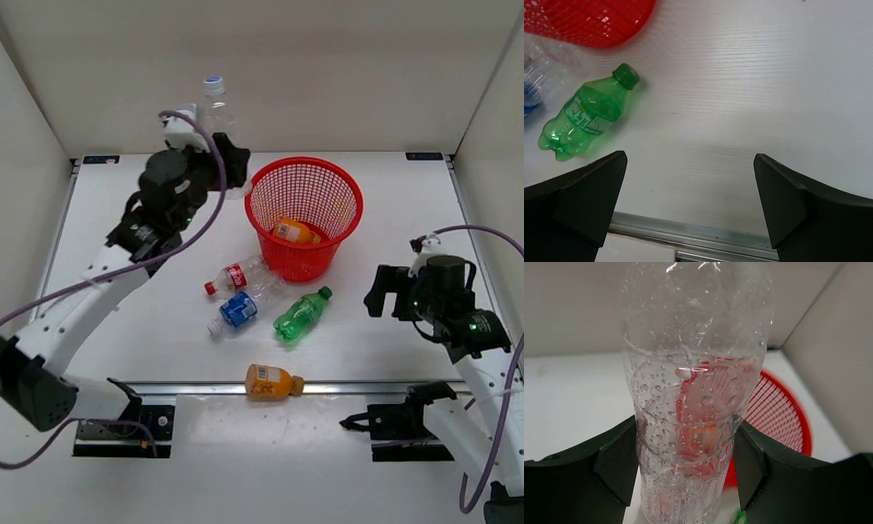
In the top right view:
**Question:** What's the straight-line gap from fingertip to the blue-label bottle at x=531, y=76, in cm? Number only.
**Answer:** 30.1

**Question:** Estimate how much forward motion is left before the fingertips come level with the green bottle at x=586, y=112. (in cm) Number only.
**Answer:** 10.3

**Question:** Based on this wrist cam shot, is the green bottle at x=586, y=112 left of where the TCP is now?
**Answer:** Yep

